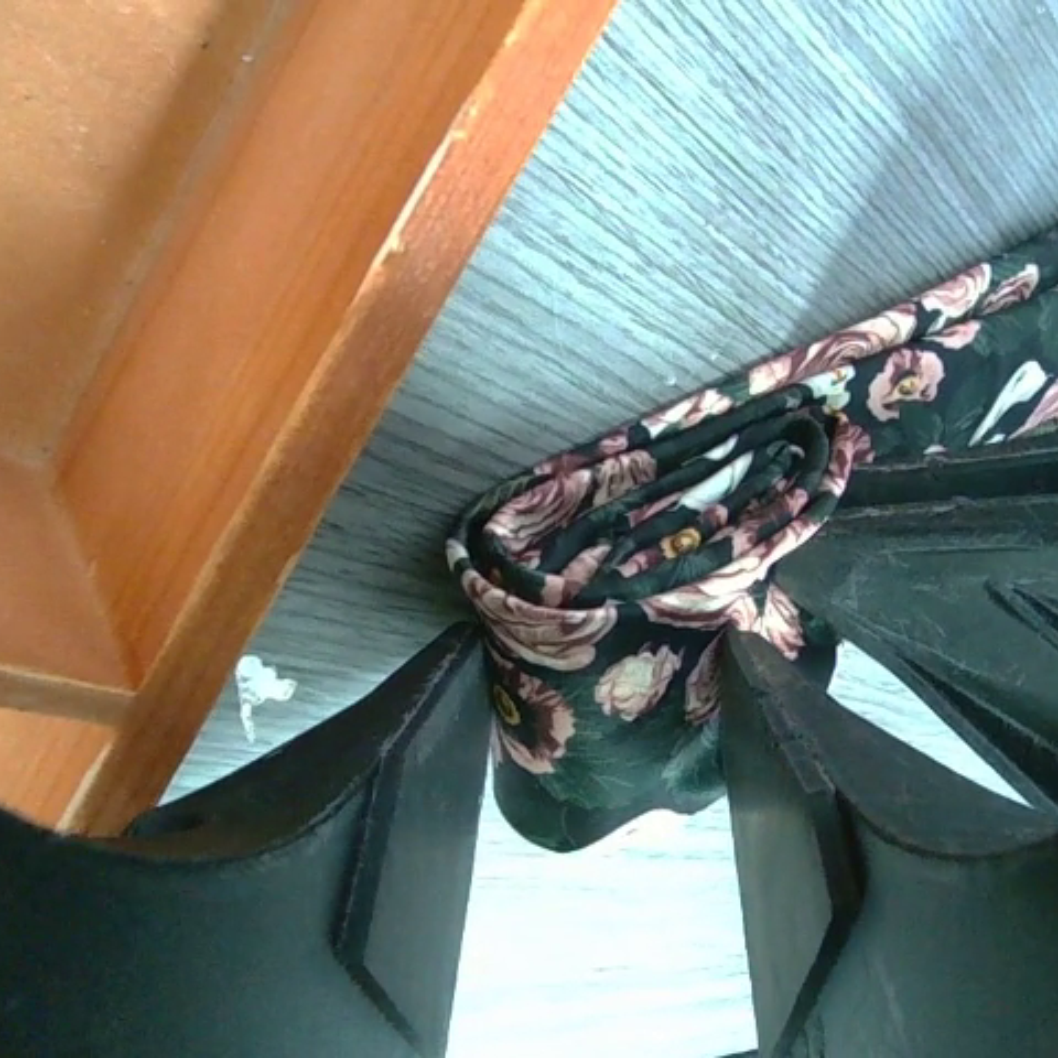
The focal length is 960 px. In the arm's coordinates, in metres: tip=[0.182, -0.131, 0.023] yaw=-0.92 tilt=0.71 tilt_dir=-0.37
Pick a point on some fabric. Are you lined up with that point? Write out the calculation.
Fabric: at (613, 556)
Where the gripper would land if it went straight down: (601, 648)
Gap right in the picture ≈ 0.002 m
Gap up in the picture ≈ 0.016 m
Picture right, in the arm's axes = (cos(yaw), sin(yaw)) = (cos(-0.92), sin(-0.92)) = (0.606, -0.796)
Picture up, in the arm's axes = (-sin(yaw), cos(yaw)) = (0.796, 0.606)
Move = gap right × picture right + gap up × picture up = 0.002 × (0.606, -0.796) + 0.016 × (0.796, 0.606) = (0.014, 0.008) m
Target = tip + move = (0.182, -0.131) + (0.014, 0.008) = (0.196, -0.123) m
Length of the move = √(0.014² + 0.008²) = 0.016 m
Lined up (within 0.02 m)? 0.016 < 0.02, so yes
